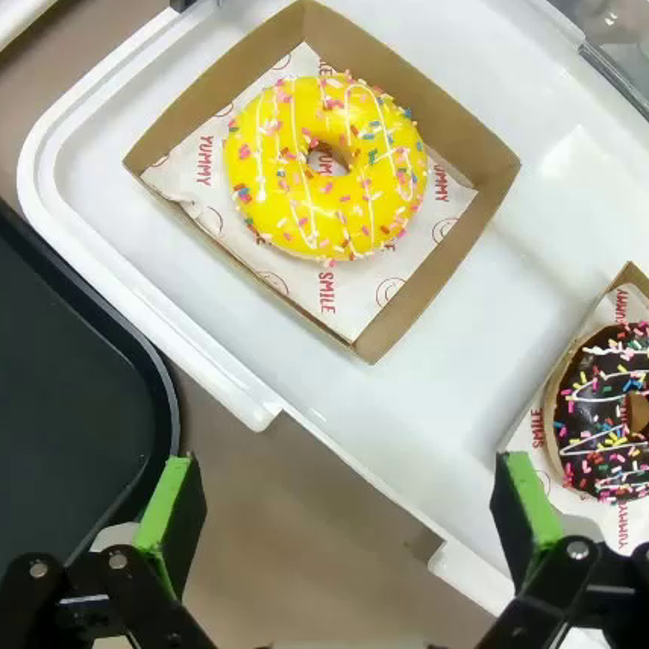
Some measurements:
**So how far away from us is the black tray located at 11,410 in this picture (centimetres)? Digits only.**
23

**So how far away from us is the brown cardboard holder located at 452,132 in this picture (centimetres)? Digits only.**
26

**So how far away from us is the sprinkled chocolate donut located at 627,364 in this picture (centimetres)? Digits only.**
23

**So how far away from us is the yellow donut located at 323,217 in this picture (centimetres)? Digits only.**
22

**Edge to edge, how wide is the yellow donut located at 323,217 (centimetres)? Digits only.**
9

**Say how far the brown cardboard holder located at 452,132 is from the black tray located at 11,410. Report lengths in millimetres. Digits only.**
253

